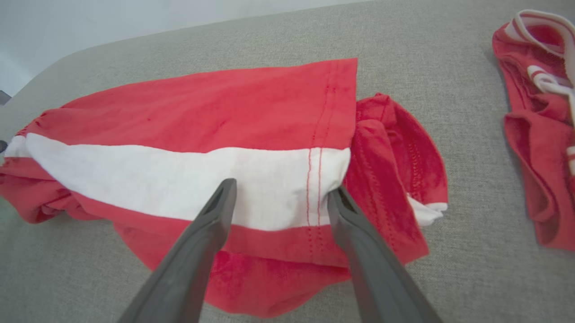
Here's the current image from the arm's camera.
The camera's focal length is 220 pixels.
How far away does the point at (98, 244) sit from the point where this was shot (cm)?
Approx. 17.7 cm.
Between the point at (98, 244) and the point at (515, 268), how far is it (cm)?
Approx. 28.1 cm.
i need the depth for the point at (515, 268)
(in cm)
Approx. 10.7 cm.
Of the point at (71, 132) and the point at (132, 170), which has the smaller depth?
The point at (132, 170).
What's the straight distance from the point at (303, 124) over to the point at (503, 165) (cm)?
Approx. 12.4 cm.
